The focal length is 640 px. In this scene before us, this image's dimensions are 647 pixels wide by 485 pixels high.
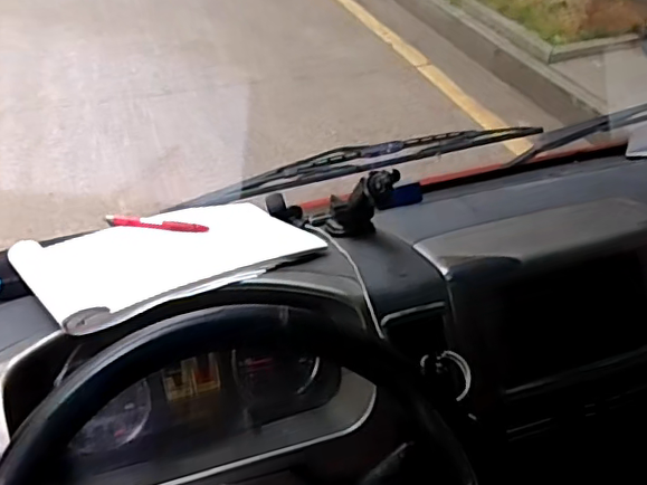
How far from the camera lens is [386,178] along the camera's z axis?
704 millimetres

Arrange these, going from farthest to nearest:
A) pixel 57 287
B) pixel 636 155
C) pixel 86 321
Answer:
pixel 636 155, pixel 57 287, pixel 86 321

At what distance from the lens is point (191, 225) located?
2.645 feet

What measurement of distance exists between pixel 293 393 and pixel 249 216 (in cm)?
24.0

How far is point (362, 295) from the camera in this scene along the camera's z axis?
67.7cm

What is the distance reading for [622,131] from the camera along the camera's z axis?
1142 mm

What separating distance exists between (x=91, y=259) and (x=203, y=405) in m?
0.212

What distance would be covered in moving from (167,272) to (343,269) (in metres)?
0.194

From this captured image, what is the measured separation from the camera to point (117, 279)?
2.243ft

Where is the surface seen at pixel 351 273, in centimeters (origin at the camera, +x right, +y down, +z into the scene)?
(3.1, 3.4, 70.5)

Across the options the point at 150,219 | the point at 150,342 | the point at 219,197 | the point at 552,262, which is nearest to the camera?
the point at 150,342

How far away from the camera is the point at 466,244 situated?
902mm

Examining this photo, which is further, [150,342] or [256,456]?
[256,456]

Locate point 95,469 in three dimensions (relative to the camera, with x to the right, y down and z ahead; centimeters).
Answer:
(-23.9, 23.8, 66.6)

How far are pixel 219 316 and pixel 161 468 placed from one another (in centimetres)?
22.9

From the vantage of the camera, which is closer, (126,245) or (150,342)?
(150,342)

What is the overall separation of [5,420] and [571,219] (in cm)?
70.6

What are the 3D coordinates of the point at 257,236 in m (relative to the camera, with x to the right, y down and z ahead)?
(-0.081, -0.008, 0.787)

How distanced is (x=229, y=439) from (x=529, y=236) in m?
0.476

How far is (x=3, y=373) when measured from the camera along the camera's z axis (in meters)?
0.591

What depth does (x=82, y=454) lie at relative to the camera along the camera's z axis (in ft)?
2.210

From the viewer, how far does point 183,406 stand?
0.739m

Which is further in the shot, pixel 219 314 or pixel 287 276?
pixel 287 276
